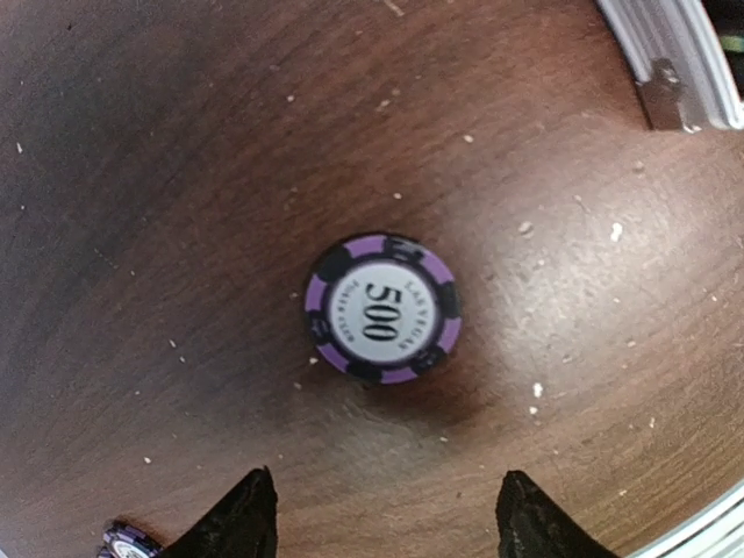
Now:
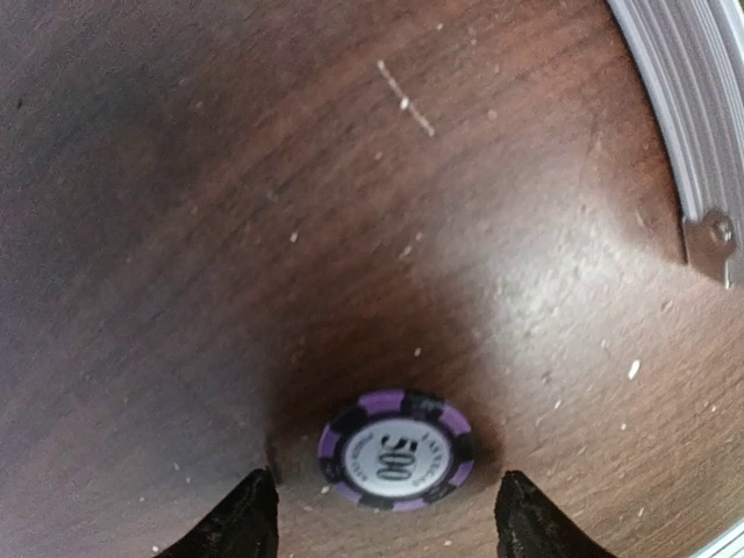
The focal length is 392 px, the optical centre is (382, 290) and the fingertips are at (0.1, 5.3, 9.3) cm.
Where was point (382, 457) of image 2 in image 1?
[367, 311]
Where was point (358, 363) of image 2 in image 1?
[344, 208]
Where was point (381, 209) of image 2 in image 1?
[362, 71]
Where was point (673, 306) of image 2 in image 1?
[645, 170]
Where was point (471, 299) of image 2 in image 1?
[444, 145]
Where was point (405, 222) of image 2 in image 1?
[382, 81]
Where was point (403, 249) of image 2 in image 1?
[382, 102]
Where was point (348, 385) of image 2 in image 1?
[335, 231]
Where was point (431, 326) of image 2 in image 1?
[409, 169]
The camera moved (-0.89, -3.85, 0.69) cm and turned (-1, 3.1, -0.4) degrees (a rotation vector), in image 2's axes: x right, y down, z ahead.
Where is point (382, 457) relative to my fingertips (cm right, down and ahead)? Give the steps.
In image 1: (367, 311)
Lens distortion: small
Corrected for the turn = (367, 311) rotated by (1, -3.1, 0.4) degrees = (346, 304)
Parallax in y = 304 - 457 = -153 px
Pixels from centre = 304 - 290 = 14 px
Depth = (focal length * move down - pixels from centre * move ahead) / parallax = (392 * (-3.85) - 14 * 0.69) / (-153) = (-1509.2 - 9.66) / (-153) = -1518.86 / (-153) = 9.9 cm
Right of the camera ≈ 0.0 cm
Down from the camera ≈ 4.5 cm
From the fingertips = (right, down, depth) - fingertips = (0.0, 4.5, 9.9) - (0.1, 5.3, 9.3) = (-0.1, -0.8, 0.6) cm
Between the fingers? maybe
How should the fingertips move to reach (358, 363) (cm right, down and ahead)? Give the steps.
In image 1: (344, 208)
Lens distortion: small
Corrected for the turn = (344, 208) rotated by (1, -3.1, 0.4) degrees = (323, 200)
Parallax in y = 200 - 363 = -163 px
Pixels from centre = 200 - 290 = -90 px
Depth = (focal length * move down - pixels from centre * move ahead) / parallax = (392 * (-3.85) - (-90) * 0.69) / (-163) = (-1509.2 - (-62.1)) / (-163) = -1447.1 / (-163) = 8.9 cm
Right of the camera = (x - centre x) * depth / focal length = (358 - 382) * 8.9 / 392 = -0.5 cm
Down from the camera = (y - centre y) * depth / focal length = (363 - 290) * 8.9 / 392 = 1.7 cm
From the fingertips = (right, down, depth) - fingertips = (-0.5, 1.7, 8.9) - (0.1, 5.3, 9.3) = (-0.6, -3.6, -0.4) cm
Between the fingers? no
